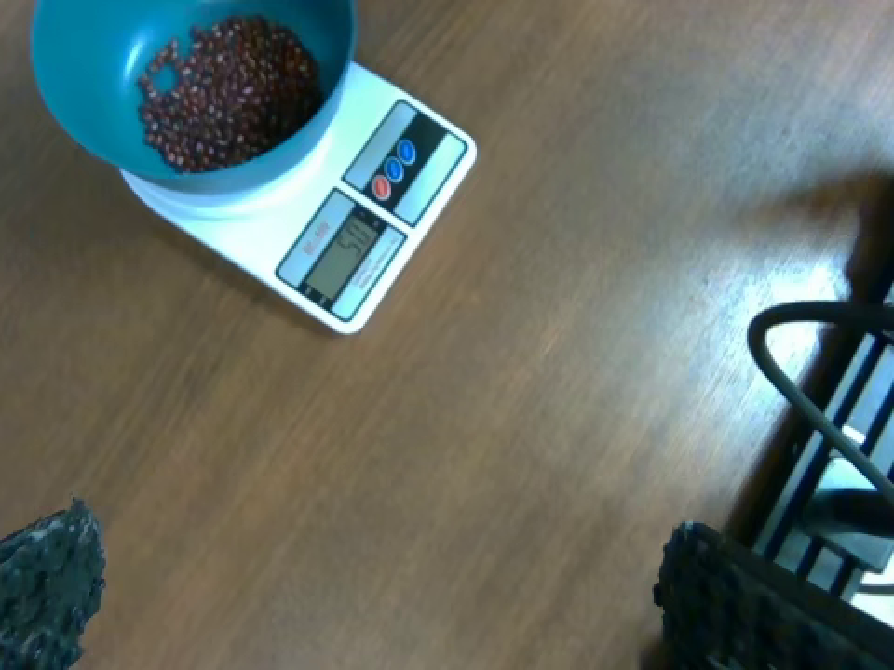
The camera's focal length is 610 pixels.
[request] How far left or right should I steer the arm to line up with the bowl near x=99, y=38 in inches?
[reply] left: 6.7 inches
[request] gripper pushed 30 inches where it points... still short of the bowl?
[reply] no
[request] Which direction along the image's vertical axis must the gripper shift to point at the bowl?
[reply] up
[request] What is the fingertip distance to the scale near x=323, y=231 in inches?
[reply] approx. 11.9 inches
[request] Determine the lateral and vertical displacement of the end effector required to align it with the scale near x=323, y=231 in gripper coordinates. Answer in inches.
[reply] left: 1.7 inches, down: 1.4 inches
